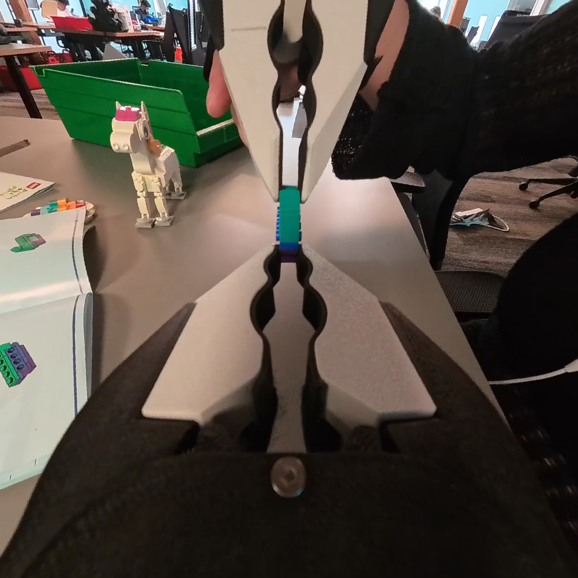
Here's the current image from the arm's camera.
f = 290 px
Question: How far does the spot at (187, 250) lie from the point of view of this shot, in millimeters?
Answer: The depth is 287 mm.

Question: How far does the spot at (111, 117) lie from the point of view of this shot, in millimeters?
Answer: The depth is 430 mm.

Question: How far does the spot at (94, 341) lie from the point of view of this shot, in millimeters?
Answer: The depth is 207 mm.

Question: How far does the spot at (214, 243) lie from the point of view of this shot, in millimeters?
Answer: The depth is 297 mm.

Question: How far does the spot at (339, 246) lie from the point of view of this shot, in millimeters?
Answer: The depth is 306 mm.

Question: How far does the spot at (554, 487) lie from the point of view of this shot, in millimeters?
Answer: The depth is 171 mm.

